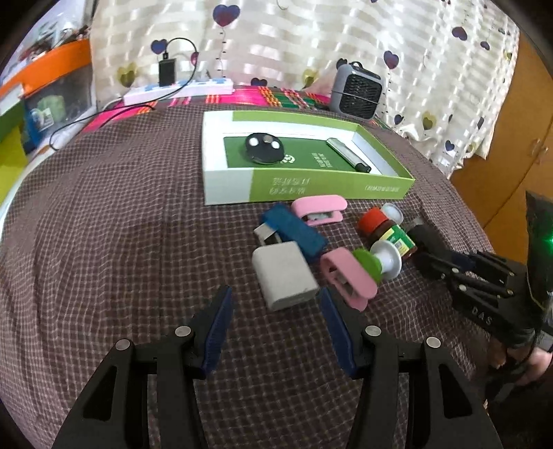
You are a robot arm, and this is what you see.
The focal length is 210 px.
Estimate the distance that separates the surface at <245, 75> and the surface at <310, 189>. A rough figure will do. -> ~468 mm.
Which is at less depth: the surface at <198, 69> or the surface at <253, 178>? -> The surface at <253, 178>.
Work out which of the surface at <239, 273> and the surface at <245, 75> is closer to the camera. -> The surface at <239, 273>.
Which object has the greater depth, the surface at <306, 195> or the surface at <175, 243>? -> The surface at <306, 195>.
depth from camera for the surface at <310, 189>
A rough figure will do. -> ~191 mm.
